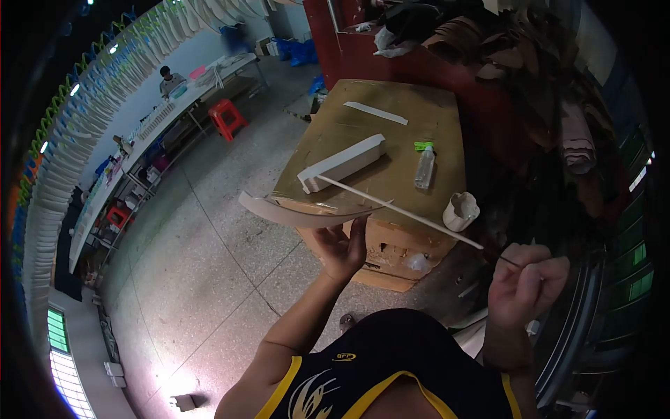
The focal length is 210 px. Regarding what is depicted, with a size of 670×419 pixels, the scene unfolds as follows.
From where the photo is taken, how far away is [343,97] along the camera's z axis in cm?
72.3

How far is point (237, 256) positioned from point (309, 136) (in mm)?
1292

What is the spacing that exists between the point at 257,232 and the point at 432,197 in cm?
144.6

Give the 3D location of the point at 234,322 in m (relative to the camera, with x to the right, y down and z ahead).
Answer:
(-0.733, 0.815, 1.302)

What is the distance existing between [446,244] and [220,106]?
2539 millimetres

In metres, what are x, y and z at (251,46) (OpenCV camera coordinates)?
(-1.823, -3.668, 3.424)

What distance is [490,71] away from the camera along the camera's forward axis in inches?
15.28

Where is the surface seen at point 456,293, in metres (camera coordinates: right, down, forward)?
(0.730, 0.482, 1.051)

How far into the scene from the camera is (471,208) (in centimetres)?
39.5

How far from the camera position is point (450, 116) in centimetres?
60.7

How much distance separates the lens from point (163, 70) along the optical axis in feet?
5.966

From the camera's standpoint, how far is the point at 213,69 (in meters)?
1.911

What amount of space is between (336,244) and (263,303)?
4.293 ft

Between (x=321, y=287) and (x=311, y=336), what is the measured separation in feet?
0.346

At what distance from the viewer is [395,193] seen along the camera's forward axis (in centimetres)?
51.1

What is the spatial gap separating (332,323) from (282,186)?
40.62 inches

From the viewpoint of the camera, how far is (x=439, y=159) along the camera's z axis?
52.9 cm

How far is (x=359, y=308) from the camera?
124.4 centimetres
